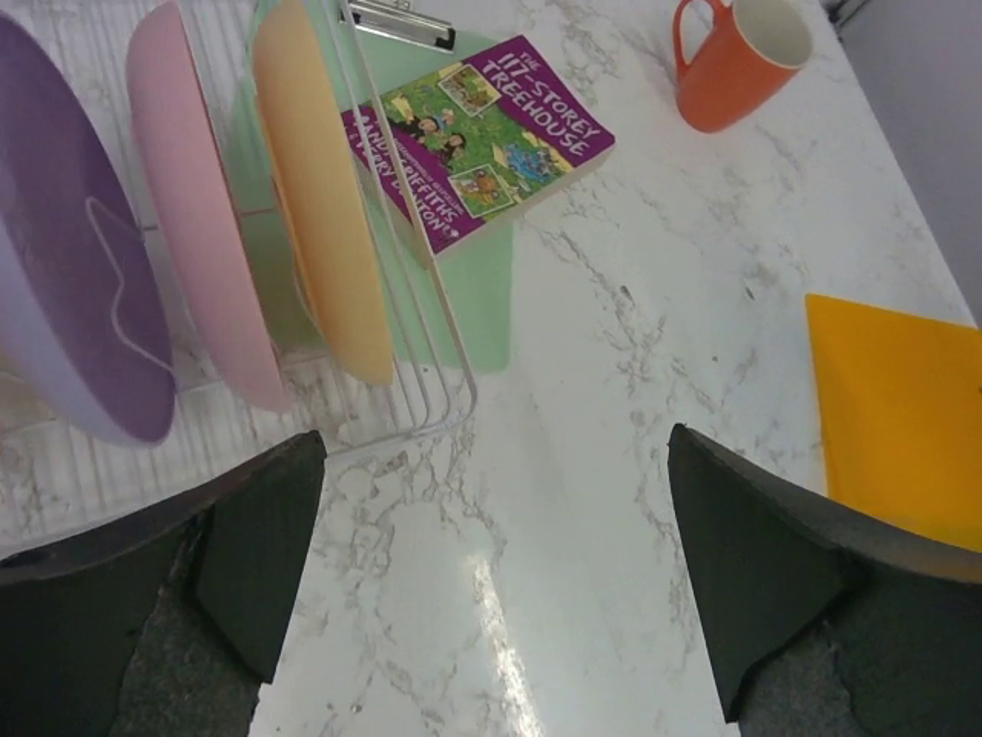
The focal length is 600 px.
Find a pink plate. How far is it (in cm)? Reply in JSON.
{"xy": [172, 126], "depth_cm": 21.1}
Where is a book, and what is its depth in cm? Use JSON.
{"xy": [493, 134], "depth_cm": 47.2}
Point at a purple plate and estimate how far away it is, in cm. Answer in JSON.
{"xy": [100, 383], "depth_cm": 25.3}
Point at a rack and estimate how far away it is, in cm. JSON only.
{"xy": [66, 482], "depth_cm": 34.4}
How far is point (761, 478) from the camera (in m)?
0.107
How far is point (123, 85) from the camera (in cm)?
41.9
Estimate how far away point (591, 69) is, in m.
0.560
